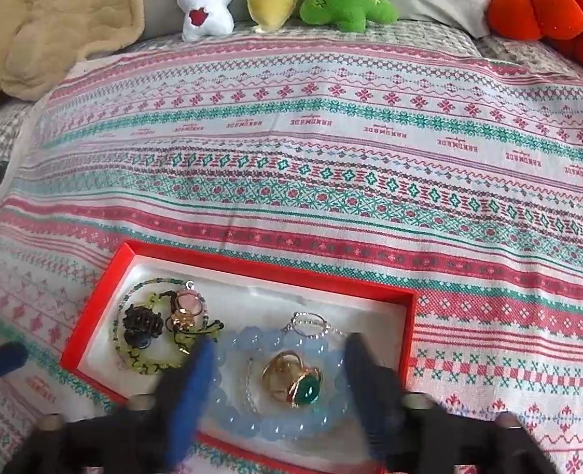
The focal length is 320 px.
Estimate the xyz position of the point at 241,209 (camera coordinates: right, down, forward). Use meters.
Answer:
(-0.040, -0.022, 0.255)

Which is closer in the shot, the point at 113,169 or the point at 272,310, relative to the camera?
the point at 272,310

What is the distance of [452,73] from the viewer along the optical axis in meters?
0.309

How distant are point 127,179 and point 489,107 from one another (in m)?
0.390

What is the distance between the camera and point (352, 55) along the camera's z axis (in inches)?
13.44

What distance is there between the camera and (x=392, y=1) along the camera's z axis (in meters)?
0.493

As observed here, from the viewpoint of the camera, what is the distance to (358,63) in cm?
33.5

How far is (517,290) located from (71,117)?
0.659 meters

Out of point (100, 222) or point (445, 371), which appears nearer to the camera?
point (445, 371)

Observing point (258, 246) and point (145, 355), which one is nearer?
point (145, 355)

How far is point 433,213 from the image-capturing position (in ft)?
0.760

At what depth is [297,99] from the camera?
326 millimetres

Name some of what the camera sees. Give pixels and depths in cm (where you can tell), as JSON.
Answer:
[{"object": "red jewelry box", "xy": [408, 326], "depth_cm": 14.1}, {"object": "green stone", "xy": [307, 390], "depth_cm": 13.7}, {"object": "thin silver chain", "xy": [309, 321]}, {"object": "pink-stoned ring", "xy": [188, 308]}, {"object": "patterned bedspread", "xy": [382, 144], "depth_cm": 28.3}, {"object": "pale blue bead bracelet", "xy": [273, 427]}]

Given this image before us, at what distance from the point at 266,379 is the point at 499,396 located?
5.54 inches

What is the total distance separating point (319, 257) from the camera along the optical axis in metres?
0.222

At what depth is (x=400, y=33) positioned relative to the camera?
453 millimetres

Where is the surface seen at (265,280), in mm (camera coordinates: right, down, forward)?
(-15, 24, 178)

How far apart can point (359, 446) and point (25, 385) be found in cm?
26.6
